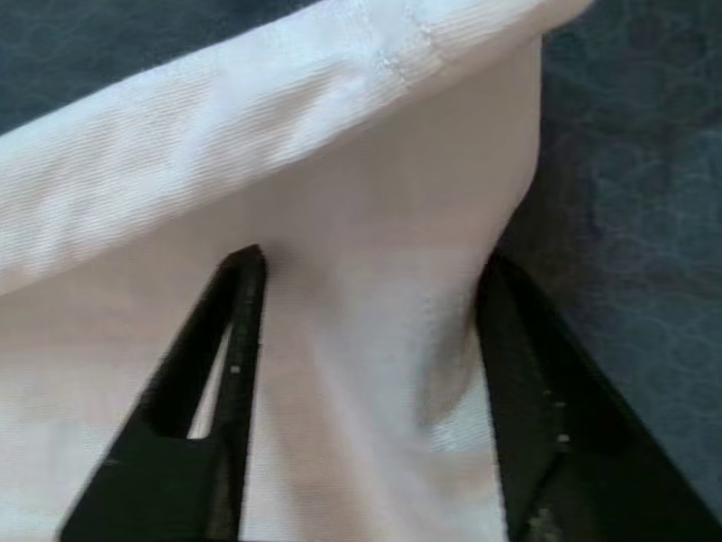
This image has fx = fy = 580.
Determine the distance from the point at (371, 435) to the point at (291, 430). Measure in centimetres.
1.8 centimetres
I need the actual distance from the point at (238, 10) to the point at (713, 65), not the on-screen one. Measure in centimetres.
8.7 centimetres
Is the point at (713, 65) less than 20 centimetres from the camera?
yes
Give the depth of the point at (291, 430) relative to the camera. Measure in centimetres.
12.9 centimetres
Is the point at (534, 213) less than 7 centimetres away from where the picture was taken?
no
